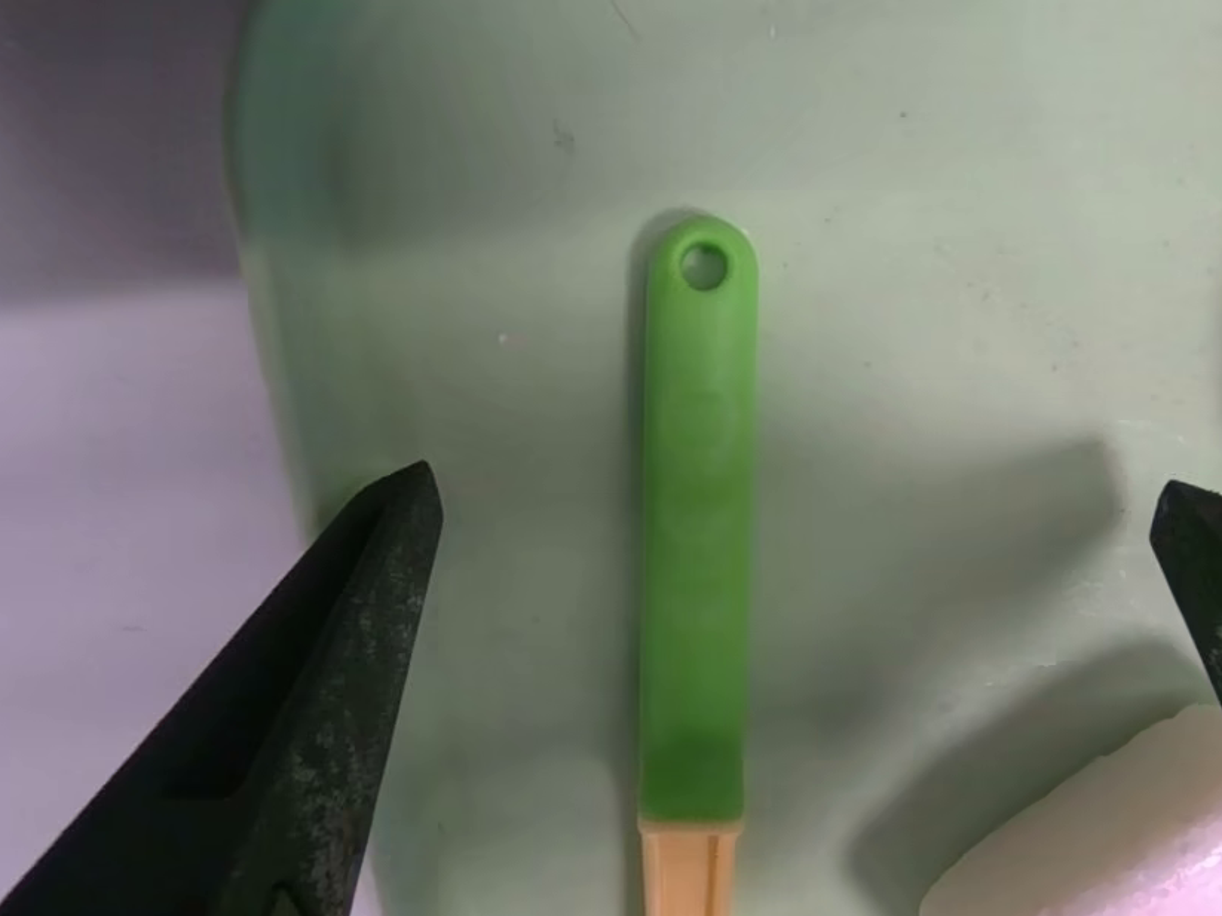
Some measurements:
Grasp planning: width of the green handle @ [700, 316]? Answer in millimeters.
15 mm
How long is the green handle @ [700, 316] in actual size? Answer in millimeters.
81 mm
